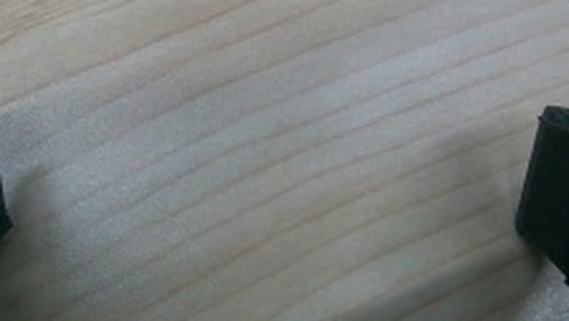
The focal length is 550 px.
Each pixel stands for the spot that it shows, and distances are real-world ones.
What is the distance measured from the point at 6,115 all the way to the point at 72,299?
0.131 feet

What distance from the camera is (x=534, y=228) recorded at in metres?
0.109

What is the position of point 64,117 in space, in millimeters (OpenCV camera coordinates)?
(-45, -9, 108)

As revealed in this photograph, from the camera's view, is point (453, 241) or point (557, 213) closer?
point (557, 213)

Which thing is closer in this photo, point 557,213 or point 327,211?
point 557,213

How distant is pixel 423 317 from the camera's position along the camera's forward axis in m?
0.108

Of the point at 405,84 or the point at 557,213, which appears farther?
the point at 405,84

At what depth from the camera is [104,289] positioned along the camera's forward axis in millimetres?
99

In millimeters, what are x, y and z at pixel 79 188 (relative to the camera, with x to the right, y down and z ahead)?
(-40, 6, 104)

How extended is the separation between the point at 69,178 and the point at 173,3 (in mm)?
45

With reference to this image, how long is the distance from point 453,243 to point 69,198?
0.245 ft

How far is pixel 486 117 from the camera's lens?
0.122 meters

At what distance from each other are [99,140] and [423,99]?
68 millimetres

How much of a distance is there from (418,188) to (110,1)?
0.077 m

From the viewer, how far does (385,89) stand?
12.1cm

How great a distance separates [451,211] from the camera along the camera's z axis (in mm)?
115

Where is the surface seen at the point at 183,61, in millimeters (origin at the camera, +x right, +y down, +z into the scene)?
(-22, -21, 115)

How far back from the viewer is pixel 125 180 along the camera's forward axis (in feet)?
0.347

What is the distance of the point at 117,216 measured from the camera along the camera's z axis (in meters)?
0.103

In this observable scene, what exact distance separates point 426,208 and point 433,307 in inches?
0.72

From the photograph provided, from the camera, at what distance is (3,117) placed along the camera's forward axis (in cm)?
10.6
